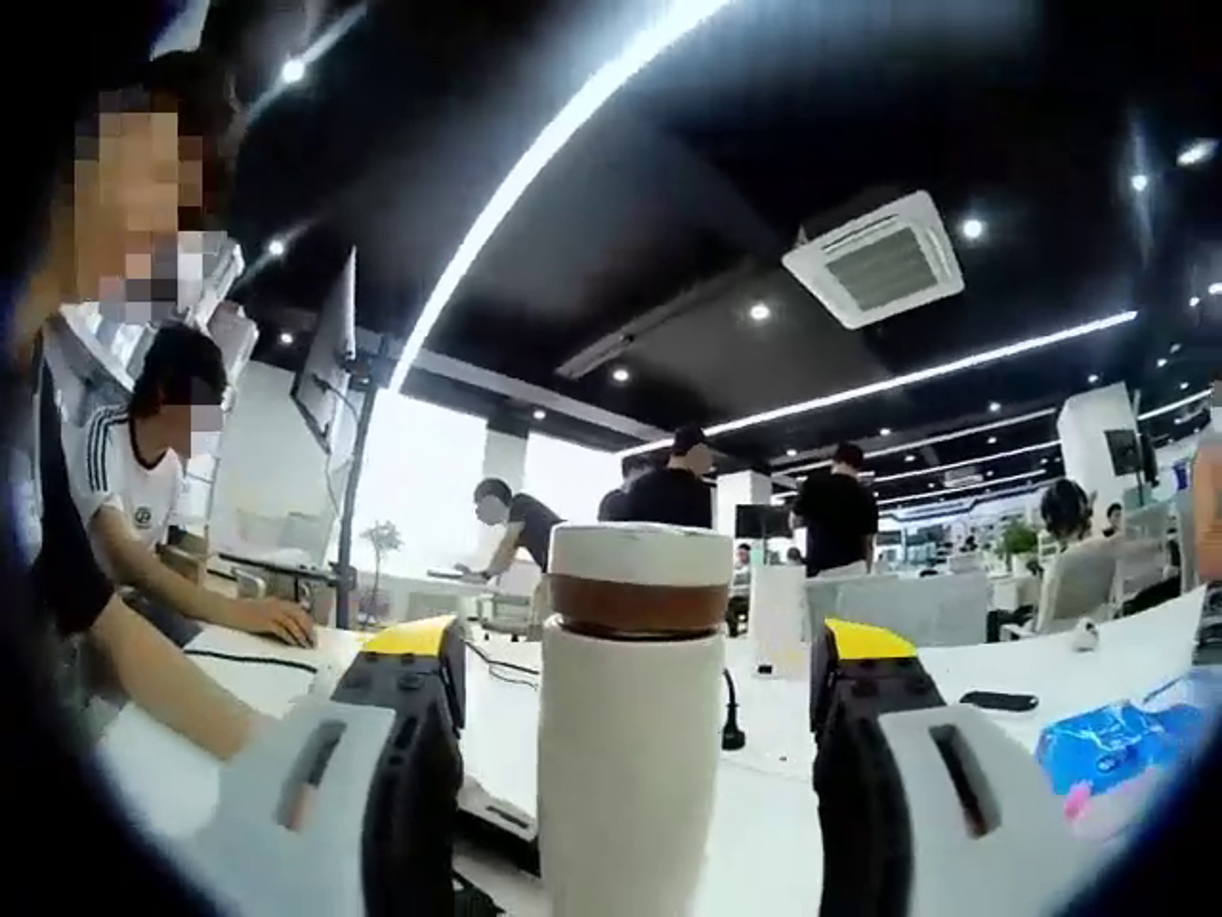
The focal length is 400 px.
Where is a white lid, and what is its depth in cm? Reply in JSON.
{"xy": [613, 553], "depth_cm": 10.9}
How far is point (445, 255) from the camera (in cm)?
242.2
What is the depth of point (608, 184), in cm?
196.6
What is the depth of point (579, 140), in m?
1.671
